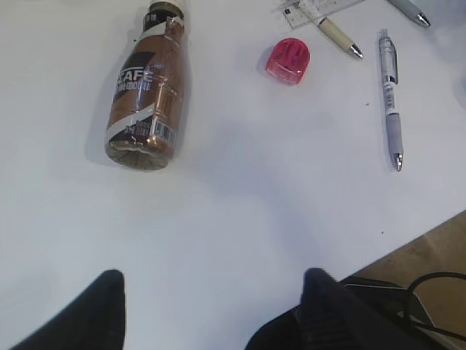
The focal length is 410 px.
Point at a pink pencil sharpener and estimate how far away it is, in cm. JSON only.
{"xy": [288, 61], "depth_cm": 39.5}
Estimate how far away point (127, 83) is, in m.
0.337
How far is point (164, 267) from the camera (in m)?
0.354
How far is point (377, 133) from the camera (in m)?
0.399
